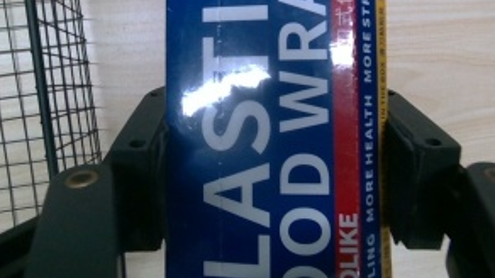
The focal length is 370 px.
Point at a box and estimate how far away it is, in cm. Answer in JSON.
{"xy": [277, 83], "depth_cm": 7.6}
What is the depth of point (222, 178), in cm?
7.7
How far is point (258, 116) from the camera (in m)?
0.076
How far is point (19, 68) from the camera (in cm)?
21.0
